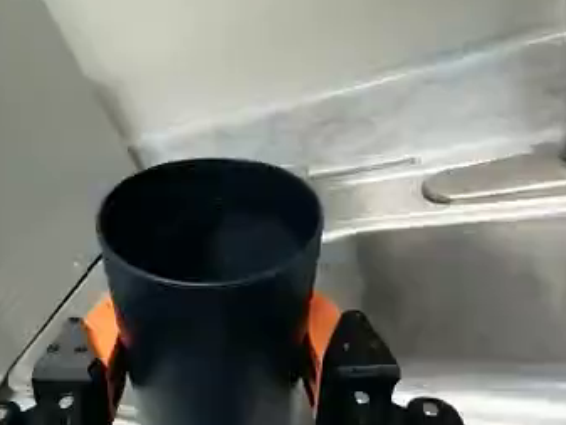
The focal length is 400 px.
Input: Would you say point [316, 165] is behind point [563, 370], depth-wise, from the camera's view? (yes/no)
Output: Yes
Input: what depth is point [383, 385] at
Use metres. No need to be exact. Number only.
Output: 0.13
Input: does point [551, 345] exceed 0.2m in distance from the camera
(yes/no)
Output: Yes
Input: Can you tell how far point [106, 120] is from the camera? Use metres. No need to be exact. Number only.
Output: 0.49
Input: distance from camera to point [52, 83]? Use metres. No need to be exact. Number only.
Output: 0.42
